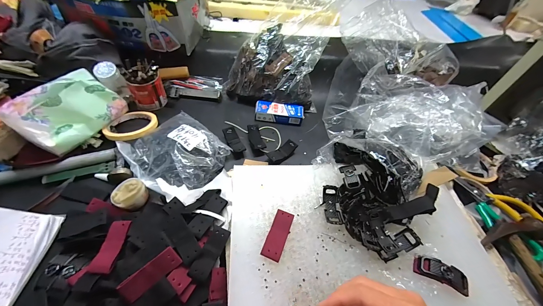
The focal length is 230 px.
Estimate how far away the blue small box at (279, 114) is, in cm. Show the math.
Edges: (255, 110), (303, 116)
Real size: about 11.1 cm
Size in pixels = sqrt((303 - 255)^2 + (116 - 110)^2) = 48 px
Depth = focal length * real size / size in pixels = 230 * 11.1 / 48 = 53.2 cm
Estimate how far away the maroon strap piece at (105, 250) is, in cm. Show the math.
Edges: (124, 220), (72, 285)
Real size: about 10.6 cm
Size in pixels = sqrt((124 - 72)^2 + (285 - 220)^2) = 83 px
Depth = focal length * real size / size in pixels = 230 * 10.6 / 83 = 29.4 cm
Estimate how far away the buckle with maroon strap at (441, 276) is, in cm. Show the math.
Edges: (413, 260), (468, 285)
Real size: about 7.7 cm
Size in pixels = sqrt((468 - 413)^2 + (285 - 260)^2) = 60 px
Depth = focal length * real size / size in pixels = 230 * 7.7 / 60 = 29.5 cm
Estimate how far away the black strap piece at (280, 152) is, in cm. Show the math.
Edges: (268, 162), (297, 144)
Real size: about 6.7 cm
Size in pixels = sqrt((297 - 268)^2 + (162 - 144)^2) = 34 px
Depth = focal length * real size / size in pixels = 230 * 6.7 / 34 = 45.3 cm
